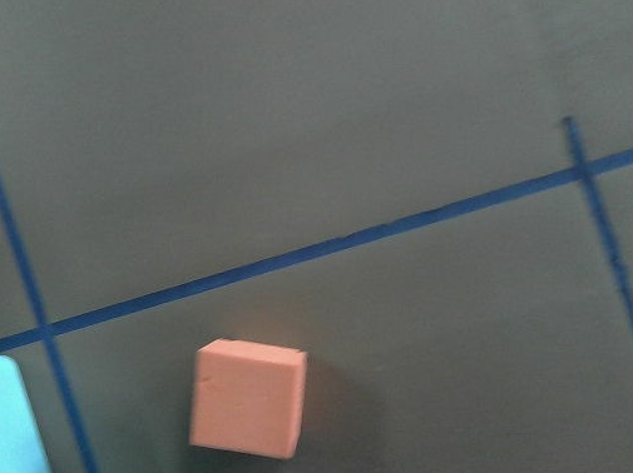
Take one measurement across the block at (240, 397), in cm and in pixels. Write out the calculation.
Physical span ≈ 6.8 cm
Endpoints: (194, 393), (302, 403)
Apparent span = √((302 - 194)² + (403 - 393)²) = 108 px
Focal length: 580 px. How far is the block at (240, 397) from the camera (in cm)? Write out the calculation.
Depth = focal length · physical span / apparent span = 580 · 6.8 / 108 = 36.5 cm
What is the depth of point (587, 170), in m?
0.39
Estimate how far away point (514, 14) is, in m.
0.40
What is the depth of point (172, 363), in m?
0.42
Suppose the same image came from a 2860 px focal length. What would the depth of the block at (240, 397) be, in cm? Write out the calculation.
Depth = focal length · physical span / apparent span = 2860 · 6.8 / 108 = 180.1 cm
